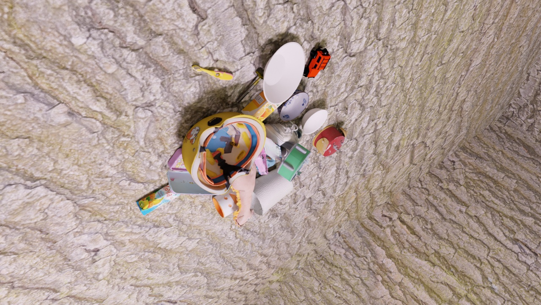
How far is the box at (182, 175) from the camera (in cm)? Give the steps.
Endpoints: (179, 148), (212, 194)
Physical size ≈ 17.3 cm
Size in the image = √((212 − 179)² + (194 − 148)²) = 57 px
Focal length ≈ 390 px
Depth = focal length × physical size / size in the image = 390 × 17.3 / 57 = 118.4 cm
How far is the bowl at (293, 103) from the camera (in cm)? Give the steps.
Endpoints: (281, 118), (307, 93)
Physical size ≈ 11.5 cm
Size in the image = √((307 − 281)² + (118 − 93)²) = 36 px
Depth = focal length × physical size / size in the image = 390 × 11.5 / 36 = 124.6 cm
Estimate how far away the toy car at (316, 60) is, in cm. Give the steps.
Endpoints: (320, 47), (309, 77)
Physical size ≈ 9.6 cm
Size in the image = √((320 − 309)² + (77 − 47)²) = 32 px
Depth = focal length × physical size / size in the image = 390 × 9.6 / 32 = 117.0 cm
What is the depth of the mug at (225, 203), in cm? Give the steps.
Endpoints: (214, 206), (236, 197)
Physical size ≈ 8.6 cm
Size in the image = √((236 − 214)² + (206 − 197)²) = 24 px
Depth = focal length × physical size / size in the image = 390 × 8.6 / 24 = 139.8 cm
